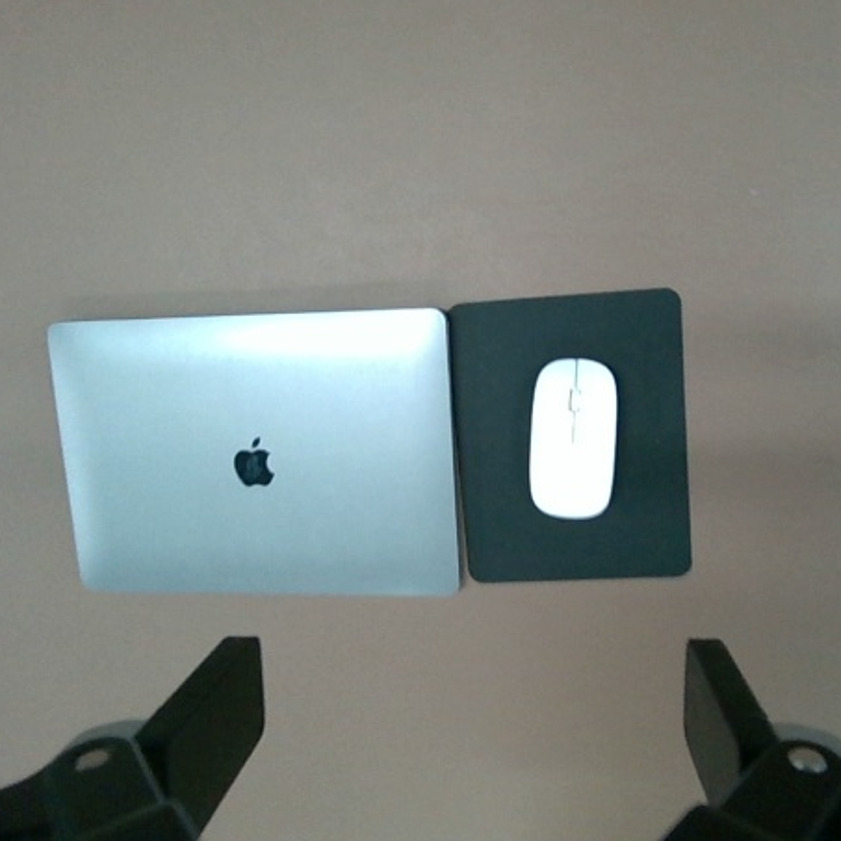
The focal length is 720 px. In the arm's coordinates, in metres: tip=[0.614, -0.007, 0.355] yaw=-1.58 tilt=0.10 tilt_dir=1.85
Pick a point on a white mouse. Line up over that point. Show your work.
White mouse: at (572, 440)
Spot straight below the gripper: (550, 436)
Gap right in the image: about 0.015 m
Gap up in the image: about -0.003 m
Image right, in the arm's axes = (cos(yaw), sin(yaw)) = (cos(-1.58), sin(-1.58)) = (-0.009, -1.000)
Image up, in the arm's axes = (-sin(yaw), cos(yaw)) = (1.000, -0.009)
Move = gap right * image right + gap up * image up = 0.015 * (-0.009, -1.000) + (-0.003) * (1.000, -0.009) = (-0.003, -0.015) m
Target = tip + move = (0.614, -0.007) + (-0.003, -0.015) = (0.611, -0.022) m
Length of the move = sqrt((-0.003)^2 + (-0.015)^2) = 0.015 m
Lined up before the move (within 0.02 m)? 0.015 < 0.02, so yes
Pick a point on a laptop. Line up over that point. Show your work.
Laptop: at (249, 452)
Spot straight below the gripper: (550, 436)
Gap right in the image: about -0.222 m
Gap up in the image: about -0.011 m
Image right, in the arm's axes = (cos(yaw), sin(yaw)) = (cos(-1.58), sin(-1.58)) = (-0.009, -1.000)
Image up, in the arm's axes = (-sin(yaw), cos(yaw)) = (1.000, -0.009)
Move = gap right * image right + gap up * image up = -0.222 * (-0.009, -1.000) + (-0.011) * (1.000, -0.009) = (-0.009, 0.222) m
Target = tip + move = (0.614, -0.007) + (-0.009, 0.222) = (0.605, 0.215) m
Length of the move = sqrt((-0.009)^2 + 0.222^2) = 0.222 m
Lined up before the move (within 0.02 m)? 0.222 >= 0.02, so no
